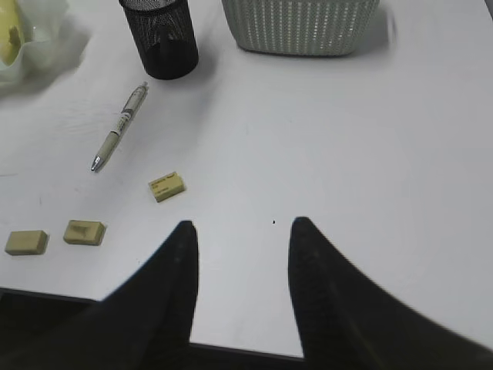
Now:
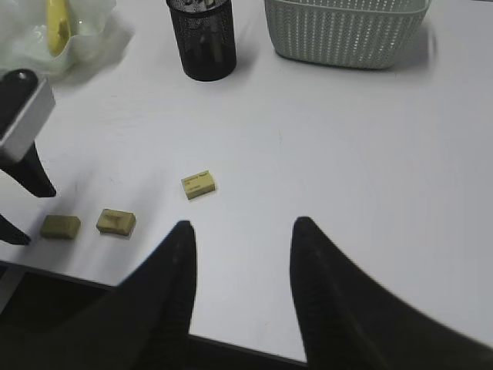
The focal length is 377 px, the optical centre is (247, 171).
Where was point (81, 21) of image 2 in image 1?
[35, 27]
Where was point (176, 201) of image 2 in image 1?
[145, 205]
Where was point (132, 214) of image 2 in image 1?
[100, 223]
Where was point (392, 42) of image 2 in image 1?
[350, 28]
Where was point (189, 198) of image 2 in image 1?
[159, 201]
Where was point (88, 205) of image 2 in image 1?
[55, 217]
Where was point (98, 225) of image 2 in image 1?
[66, 237]
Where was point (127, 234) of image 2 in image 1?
[97, 244]
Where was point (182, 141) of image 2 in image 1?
[148, 143]
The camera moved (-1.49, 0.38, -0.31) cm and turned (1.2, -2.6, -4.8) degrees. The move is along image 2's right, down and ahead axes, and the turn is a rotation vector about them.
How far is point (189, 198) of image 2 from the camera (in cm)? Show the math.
Same point in image 1: (159, 201)
Lens distortion: small
Without the rotation = (159, 201) rotated by (-1.2, 2.6, 4.8) degrees = (174, 202)
Parallax in x = 174 - 189 = -15 px
Pixels from centre = 174 - 247 = -73 px
Depth = (focal length × move right - pixels from centre × move ahead) / parallax = (377 × (-1.49) - (-73) × (-0.31)) / (-15) = (-561.73 - 22.63) / (-15) = -584.36 / (-15) = 39.0 cm
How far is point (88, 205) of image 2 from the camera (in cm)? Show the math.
Same point in image 1: (55, 217)
Lens distortion: small
Without the rotation = (55, 217) rotated by (-1.2, 2.6, 4.8) degrees = (72, 209)
Parallax in x = 72 - 88 = -16 px
Pixels from centre = 72 - 247 = -175 px
Depth = (focal length × move right - pixels from centre × move ahead) / parallax = (377 × (-1.49) - (-175) × (-0.31)) / (-16) = (-561.73 - 54.25) / (-16) = -615.98 / (-16) = 38.5 cm
